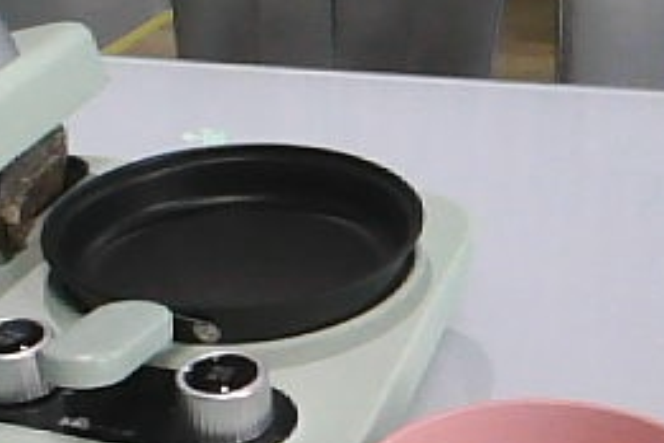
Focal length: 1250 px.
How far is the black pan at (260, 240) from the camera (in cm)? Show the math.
Physical span ≈ 15.7 cm
Edge pixels: (44, 253), (418, 233)
Span in the image = sqrt((418 - 44)^2 + (253 - 233)^2) = 375 px
Depth = focal length * physical span / span in the image = 1250 * 15.7 / 375 = 52.3 cm
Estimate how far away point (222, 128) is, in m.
0.86
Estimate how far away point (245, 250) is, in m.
0.56
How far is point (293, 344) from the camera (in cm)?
47.7
